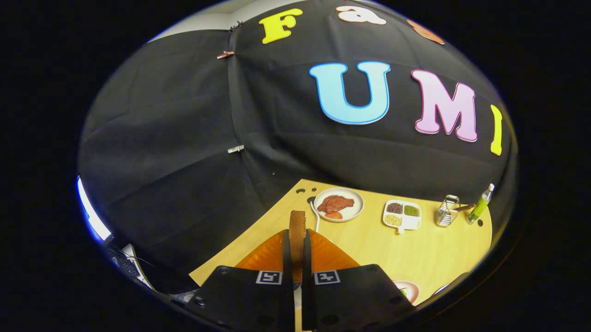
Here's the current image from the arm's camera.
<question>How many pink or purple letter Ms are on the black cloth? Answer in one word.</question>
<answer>One</answer>
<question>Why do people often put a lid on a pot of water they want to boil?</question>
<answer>A lid keeps the heat in, so the water boils faster.</answer>
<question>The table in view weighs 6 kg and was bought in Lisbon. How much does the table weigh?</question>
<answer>The table weighs 6 kg.</answer>
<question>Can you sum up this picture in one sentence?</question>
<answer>A gripper holds a brownish-orange item over a light wooden table set with food and a bottle, in front of a black cloth decorated with colourful letters.</answer>
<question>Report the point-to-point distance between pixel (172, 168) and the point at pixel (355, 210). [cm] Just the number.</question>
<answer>82.1</answer>
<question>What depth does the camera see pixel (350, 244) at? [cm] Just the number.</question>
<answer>40.6</answer>
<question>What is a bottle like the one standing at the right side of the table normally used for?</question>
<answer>It is normally used for storing and pouring a liquid.</answer>
